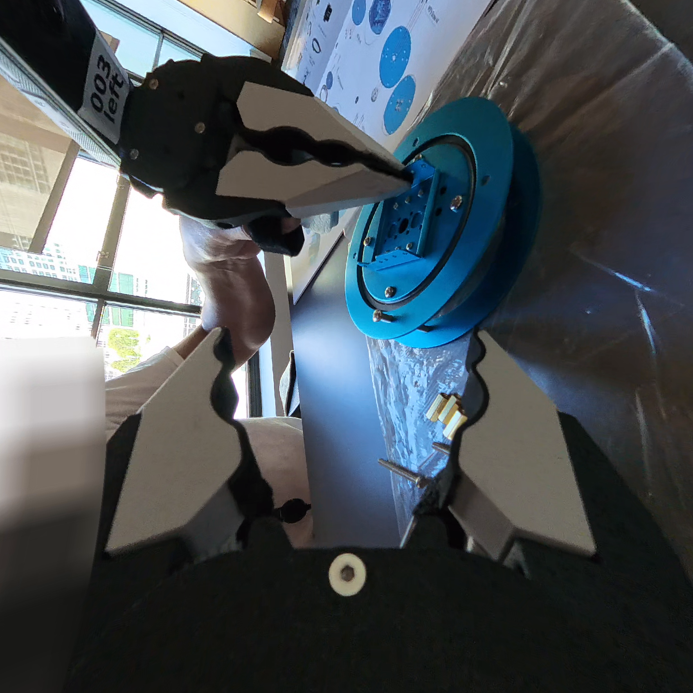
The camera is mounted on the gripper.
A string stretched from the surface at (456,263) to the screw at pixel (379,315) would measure 0.04m.
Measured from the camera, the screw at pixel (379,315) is 0.16m away.
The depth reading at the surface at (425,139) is 0.16m.
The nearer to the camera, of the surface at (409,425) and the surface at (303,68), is the surface at (409,425).
